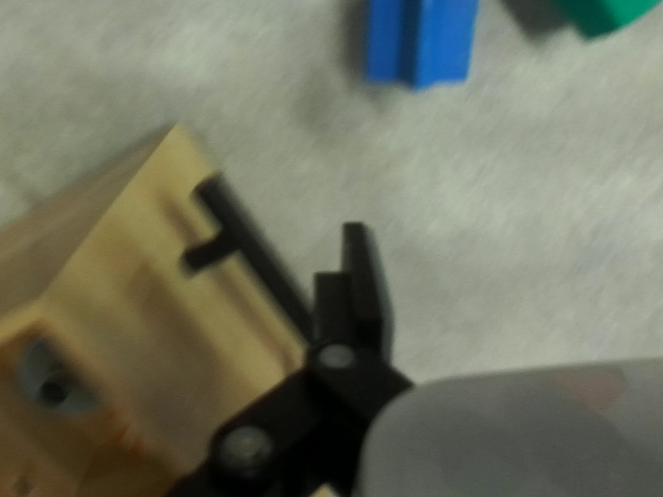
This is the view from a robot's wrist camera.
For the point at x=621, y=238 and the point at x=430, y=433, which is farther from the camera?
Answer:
the point at x=621, y=238
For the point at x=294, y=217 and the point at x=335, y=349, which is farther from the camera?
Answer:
the point at x=294, y=217
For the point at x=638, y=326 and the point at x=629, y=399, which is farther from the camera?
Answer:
the point at x=638, y=326
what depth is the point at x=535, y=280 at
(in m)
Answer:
~0.332 meters
